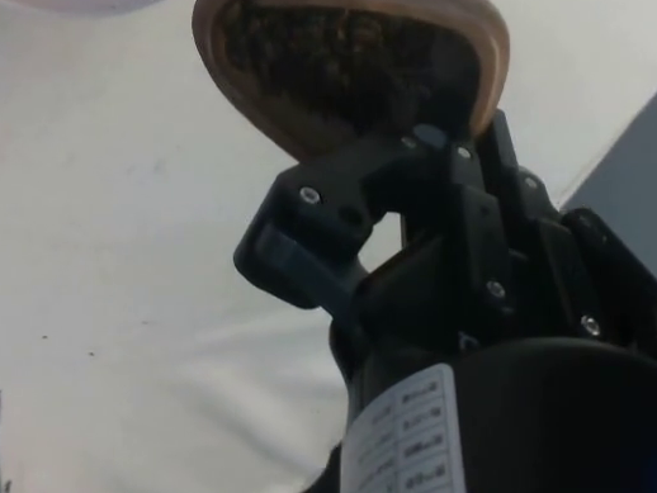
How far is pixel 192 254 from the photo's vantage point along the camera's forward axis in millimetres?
527

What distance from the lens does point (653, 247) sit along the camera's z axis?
121.3 cm

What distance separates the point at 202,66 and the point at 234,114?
0.139ft

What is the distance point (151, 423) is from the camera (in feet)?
2.257

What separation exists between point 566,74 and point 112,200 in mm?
332

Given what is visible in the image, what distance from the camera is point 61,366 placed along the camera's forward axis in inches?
22.06

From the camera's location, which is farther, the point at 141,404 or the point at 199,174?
the point at 141,404

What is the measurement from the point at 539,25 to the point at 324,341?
344 mm

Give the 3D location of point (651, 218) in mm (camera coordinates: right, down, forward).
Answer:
(513, -44, 1214)

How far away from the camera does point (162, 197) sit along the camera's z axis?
18.57 inches

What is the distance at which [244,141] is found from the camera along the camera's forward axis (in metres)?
0.465

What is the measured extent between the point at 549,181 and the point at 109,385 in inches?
15.89

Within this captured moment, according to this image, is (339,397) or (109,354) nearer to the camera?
(109,354)

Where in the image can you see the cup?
[350, 61]

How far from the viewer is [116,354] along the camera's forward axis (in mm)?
579

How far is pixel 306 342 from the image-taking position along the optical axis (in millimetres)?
700

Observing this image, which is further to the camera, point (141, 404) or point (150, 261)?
point (141, 404)

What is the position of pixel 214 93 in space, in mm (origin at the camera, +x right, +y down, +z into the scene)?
(-62, -84, 427)
